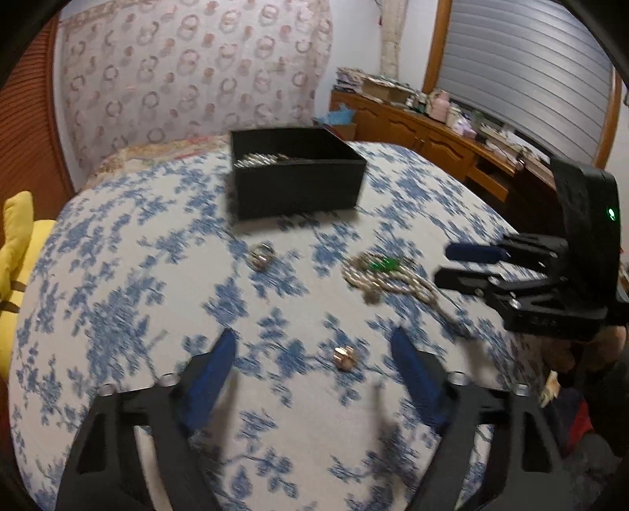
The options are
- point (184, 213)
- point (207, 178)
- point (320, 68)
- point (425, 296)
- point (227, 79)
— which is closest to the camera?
point (425, 296)

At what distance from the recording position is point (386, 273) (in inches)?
7.43

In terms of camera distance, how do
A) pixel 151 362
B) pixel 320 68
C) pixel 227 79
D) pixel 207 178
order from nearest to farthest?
pixel 151 362
pixel 207 178
pixel 227 79
pixel 320 68

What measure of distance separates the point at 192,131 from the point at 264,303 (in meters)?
2.090

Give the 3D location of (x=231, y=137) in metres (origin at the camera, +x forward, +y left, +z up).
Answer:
(0.247, 0.098, 0.155)

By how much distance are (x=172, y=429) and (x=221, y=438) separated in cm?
6.9

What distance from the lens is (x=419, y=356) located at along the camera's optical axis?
3.56 inches

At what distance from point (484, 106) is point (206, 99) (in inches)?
83.63

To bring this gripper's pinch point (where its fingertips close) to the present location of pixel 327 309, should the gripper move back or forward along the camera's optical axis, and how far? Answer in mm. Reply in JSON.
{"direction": "forward", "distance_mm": 36}

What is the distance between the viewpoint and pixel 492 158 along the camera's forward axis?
916 millimetres

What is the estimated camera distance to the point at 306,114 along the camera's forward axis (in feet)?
6.304

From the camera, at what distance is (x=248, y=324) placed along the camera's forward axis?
0.492 feet

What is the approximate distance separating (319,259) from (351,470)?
15.5cm

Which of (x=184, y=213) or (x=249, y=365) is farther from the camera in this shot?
(x=184, y=213)

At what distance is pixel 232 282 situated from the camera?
17.2cm

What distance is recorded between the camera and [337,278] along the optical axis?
18.6cm

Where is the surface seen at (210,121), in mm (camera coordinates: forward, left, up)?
(1617, 864, 1216)

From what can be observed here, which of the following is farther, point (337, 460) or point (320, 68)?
point (320, 68)

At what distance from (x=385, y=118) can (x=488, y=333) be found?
1776mm

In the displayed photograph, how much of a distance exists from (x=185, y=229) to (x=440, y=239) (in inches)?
10.43

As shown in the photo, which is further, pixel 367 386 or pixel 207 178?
pixel 207 178

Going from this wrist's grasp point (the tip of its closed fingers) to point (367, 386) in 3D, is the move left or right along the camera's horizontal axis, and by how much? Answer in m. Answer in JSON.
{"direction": "right", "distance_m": 0.032}

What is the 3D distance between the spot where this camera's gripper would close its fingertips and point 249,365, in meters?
0.044

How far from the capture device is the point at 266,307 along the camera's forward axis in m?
0.161

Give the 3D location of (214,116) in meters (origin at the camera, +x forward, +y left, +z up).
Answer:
(1.602, 0.829, 1.254)

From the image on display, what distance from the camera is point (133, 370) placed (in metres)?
0.111

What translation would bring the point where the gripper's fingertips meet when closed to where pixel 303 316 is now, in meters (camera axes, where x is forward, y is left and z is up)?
(0.029, 0.007, 0.002)
